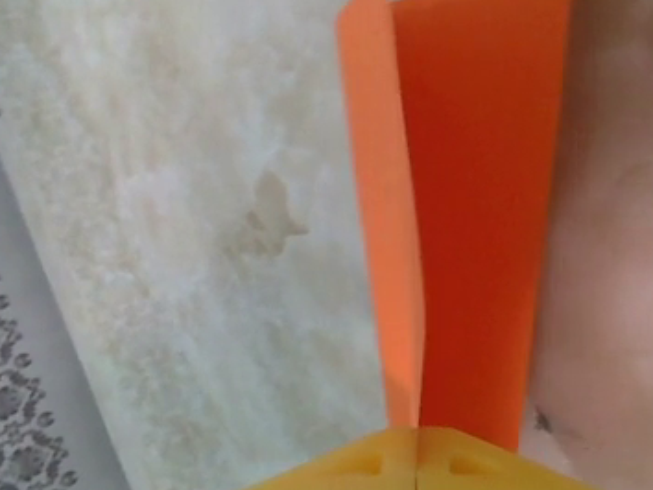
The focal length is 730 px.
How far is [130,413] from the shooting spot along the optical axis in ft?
1.94

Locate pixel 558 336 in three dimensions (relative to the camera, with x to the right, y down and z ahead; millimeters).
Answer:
(52, 21, 160)

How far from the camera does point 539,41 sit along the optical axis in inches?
5.22

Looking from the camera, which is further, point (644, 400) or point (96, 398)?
point (96, 398)

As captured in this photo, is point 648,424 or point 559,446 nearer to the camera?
point 648,424

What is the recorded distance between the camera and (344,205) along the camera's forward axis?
0.719 ft

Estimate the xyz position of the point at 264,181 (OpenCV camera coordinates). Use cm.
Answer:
(-2.1, -2.3, 25.9)

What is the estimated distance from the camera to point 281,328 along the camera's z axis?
11.45 inches

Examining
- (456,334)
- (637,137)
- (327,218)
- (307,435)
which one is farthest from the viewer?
(307,435)

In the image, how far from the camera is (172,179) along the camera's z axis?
13.35 inches

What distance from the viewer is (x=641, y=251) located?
133mm

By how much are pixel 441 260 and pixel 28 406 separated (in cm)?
65.0

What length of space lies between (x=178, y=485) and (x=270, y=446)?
0.720ft

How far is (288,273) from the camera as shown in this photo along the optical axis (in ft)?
0.88

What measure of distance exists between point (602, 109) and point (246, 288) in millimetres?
201

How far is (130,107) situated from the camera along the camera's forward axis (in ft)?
1.17

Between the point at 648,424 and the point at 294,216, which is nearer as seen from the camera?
the point at 648,424

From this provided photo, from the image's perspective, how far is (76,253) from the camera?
57.0 centimetres

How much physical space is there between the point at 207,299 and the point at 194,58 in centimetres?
12.2

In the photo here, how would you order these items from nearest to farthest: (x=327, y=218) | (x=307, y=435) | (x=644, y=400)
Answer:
(x=644, y=400) < (x=327, y=218) < (x=307, y=435)

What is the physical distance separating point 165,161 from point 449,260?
0.21 m

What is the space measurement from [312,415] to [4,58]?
0.41 metres

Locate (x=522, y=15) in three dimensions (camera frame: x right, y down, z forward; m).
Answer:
(0.037, -0.044, 0.133)
